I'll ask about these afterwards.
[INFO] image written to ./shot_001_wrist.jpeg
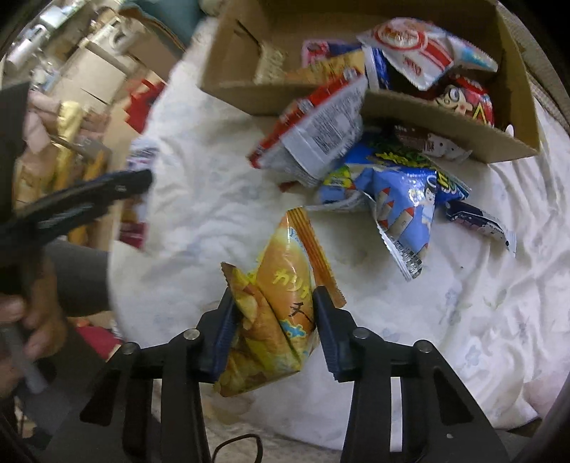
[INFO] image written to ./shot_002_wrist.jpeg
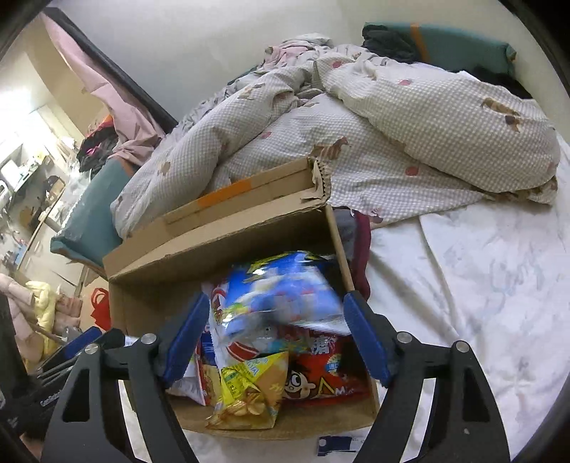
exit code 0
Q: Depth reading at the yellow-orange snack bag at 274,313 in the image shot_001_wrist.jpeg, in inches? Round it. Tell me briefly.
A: 4 inches.
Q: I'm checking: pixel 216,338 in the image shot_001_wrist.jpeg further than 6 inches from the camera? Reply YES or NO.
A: NO
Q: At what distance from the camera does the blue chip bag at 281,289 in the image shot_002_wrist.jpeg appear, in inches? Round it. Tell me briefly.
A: Around 6 inches.
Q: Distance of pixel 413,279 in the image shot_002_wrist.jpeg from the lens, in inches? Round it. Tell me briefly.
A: Pixel 413,279 in the image shot_002_wrist.jpeg sits about 8 inches away.
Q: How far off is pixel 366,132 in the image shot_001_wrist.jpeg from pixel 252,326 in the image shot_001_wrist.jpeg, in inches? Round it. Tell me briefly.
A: That's roughly 7 inches.
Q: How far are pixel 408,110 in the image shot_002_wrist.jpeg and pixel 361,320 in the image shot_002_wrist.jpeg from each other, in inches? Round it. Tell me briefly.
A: About 12 inches apart.
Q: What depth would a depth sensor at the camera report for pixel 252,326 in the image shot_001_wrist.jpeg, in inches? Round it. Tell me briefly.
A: About 4 inches.
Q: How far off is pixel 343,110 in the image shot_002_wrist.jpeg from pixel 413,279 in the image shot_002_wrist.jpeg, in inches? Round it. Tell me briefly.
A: Straight line: 14 inches.
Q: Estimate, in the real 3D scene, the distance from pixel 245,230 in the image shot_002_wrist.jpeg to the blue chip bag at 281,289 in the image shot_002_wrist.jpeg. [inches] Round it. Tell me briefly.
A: approx 2 inches
